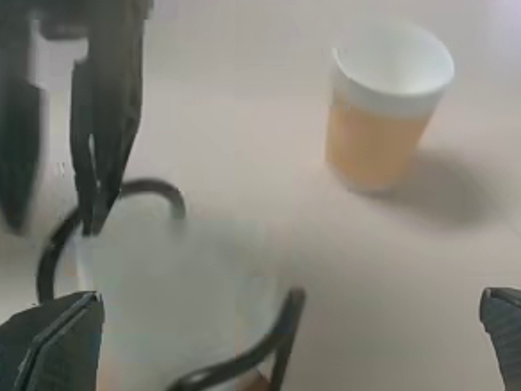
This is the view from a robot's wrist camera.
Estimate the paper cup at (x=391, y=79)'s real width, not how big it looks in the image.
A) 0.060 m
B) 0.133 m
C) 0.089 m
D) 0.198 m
A)
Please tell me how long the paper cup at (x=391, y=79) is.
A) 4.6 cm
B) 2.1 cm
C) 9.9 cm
C)
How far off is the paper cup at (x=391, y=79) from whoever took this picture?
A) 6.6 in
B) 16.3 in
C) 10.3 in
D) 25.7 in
B)
